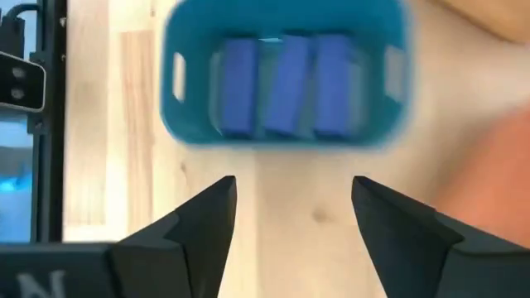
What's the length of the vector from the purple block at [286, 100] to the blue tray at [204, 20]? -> about 3.3 in
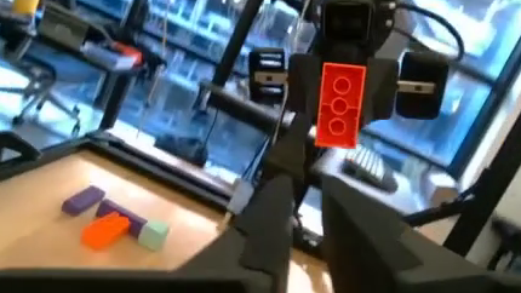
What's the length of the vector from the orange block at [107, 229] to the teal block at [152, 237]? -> about 2.5 in
